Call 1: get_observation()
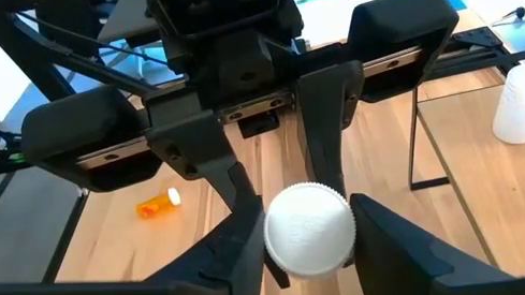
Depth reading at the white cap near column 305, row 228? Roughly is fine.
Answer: It's 0.10 meters away.
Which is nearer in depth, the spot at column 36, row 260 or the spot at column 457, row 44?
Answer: The closer one is the spot at column 457, row 44.
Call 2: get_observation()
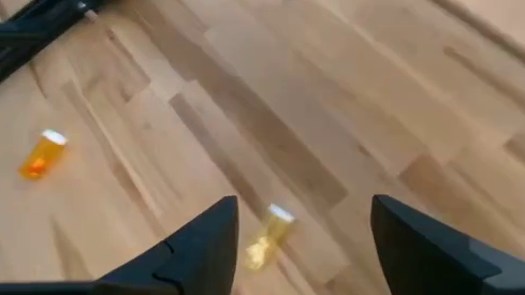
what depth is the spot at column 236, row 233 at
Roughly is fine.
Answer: The spot at column 236, row 233 sits about 0.10 meters away.
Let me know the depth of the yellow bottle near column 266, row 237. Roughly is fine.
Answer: The camera is 0.34 meters from the yellow bottle near column 266, row 237.
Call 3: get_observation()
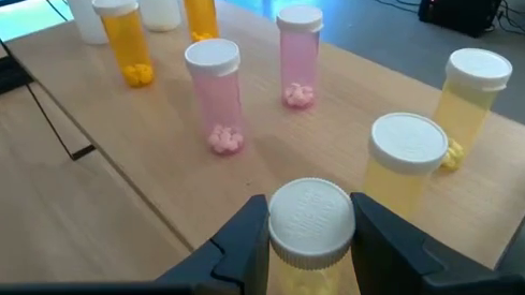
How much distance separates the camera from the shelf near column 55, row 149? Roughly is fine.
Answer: Somewhere near 0.43 meters.
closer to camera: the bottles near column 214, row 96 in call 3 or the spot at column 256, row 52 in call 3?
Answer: The bottles near column 214, row 96 in call 3 is in front.
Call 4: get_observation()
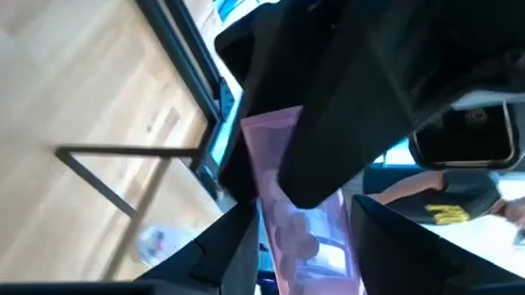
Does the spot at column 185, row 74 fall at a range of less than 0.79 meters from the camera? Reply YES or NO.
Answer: YES
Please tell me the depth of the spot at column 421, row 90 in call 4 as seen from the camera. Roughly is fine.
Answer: Estimated at 0.10 meters.
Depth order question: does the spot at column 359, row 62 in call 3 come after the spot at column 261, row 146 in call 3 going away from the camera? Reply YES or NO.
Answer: YES
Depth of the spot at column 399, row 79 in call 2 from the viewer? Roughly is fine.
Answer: Approximately 0.37 meters.
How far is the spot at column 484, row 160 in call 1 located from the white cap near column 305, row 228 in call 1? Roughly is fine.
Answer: That's roughly 0.26 meters.
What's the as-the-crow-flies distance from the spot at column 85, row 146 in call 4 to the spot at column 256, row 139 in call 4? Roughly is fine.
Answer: Somewhere around 0.36 meters.
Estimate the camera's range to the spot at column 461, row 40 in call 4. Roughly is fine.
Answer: It's about 0.10 meters away.
